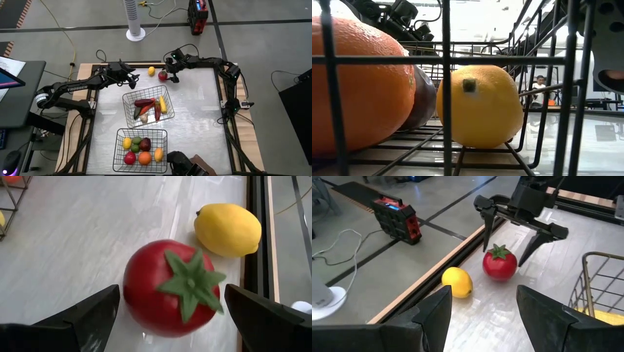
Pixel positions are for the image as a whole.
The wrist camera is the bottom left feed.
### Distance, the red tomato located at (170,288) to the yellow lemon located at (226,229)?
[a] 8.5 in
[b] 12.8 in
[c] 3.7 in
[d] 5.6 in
[c]

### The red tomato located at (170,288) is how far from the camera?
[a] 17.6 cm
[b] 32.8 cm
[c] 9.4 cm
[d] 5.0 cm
[c]

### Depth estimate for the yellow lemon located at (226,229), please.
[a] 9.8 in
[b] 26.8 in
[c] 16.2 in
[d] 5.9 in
[d]

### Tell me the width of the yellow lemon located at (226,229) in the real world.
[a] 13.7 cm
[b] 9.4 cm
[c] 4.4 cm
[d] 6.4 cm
[d]

